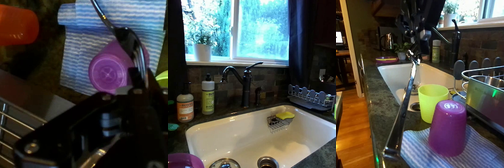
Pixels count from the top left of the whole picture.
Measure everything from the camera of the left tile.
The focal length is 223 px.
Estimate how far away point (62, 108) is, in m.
0.323
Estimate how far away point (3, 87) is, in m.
0.335
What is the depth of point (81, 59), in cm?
37.7
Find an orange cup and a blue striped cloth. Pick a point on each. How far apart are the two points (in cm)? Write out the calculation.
Orange cup: pixel (5, 23), depth ≈ 35.7 cm
Blue striped cloth: pixel (84, 62), depth ≈ 37.6 cm
Gap in the image plane ≈ 14.0 cm
Depth gap = 37.6 - 35.7 = 1.9 cm
Distance = √(gap in the image plane² + depth gap²) = √(14.0² + 1.9²) = 14.1 cm
